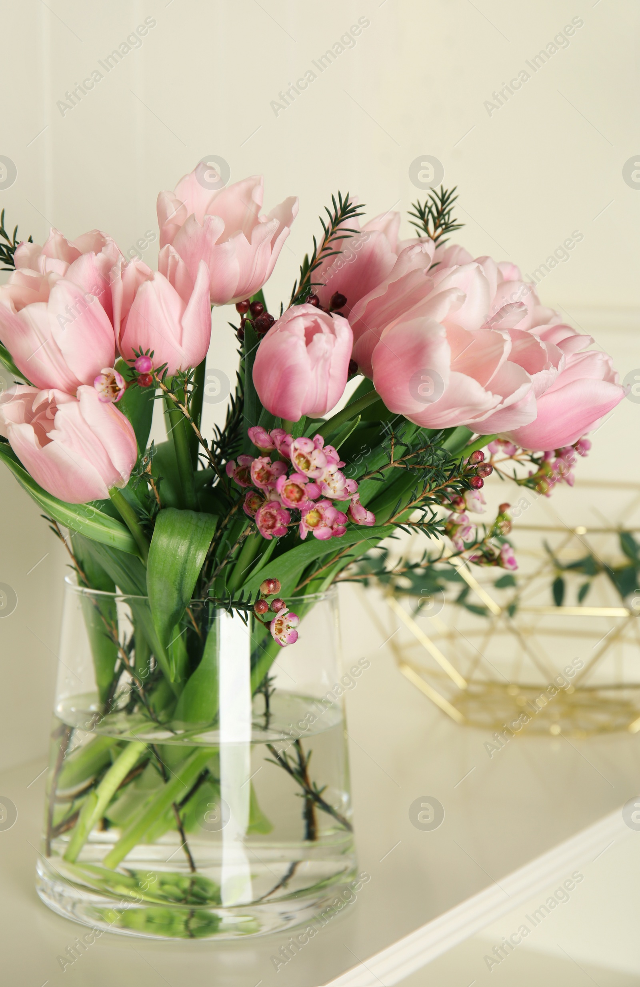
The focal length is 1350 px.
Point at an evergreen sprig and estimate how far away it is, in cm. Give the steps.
Pixel: (327, 244)
Opposite edges: (292, 304), (350, 199)
Span in the image = sqrt((350 - 292)^2 + (304 - 199)^2) = 120 px
Physical span ≈ 6.0 cm
Distance from the camera = focal length * physical span / span in the image = 1350 * 6.0 / 120 = 67.5 cm
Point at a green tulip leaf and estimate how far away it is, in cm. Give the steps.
Pixel: (175, 565)
Opposite edges: (173, 677), (187, 511)
Span in the image = sqrt((187 - 173)^2 + (677 - 511)^2) = 167 px
Physical span ≈ 7.9 cm
Distance from the camera = focal length * physical span / span in the image = 1350 * 7.9 / 167 = 63.9 cm
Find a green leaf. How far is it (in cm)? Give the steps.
Pixel: (99, 618)
Opposite edges: (81, 535), (107, 699)
Span in the image = sqrt((107 - 81)^2 + (699 - 535)^2) = 166 px
Physical span ≈ 8.5 cm
Distance from the camera = focal length * physical span / span in the image = 1350 * 8.5 / 166 = 69.1 cm
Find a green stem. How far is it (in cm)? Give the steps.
Pixel: (181, 452)
Opposite edges: (167, 394), (191, 509)
Span in the image = sqrt((191 - 167)^2 + (509 - 394)^2) = 117 px
Physical span ≈ 5.8 cm
Distance from the camera = focal length * physical span / span in the image = 1350 * 5.8 / 117 = 66.9 cm
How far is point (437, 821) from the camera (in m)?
0.85
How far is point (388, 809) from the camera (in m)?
0.86
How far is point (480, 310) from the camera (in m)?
0.62
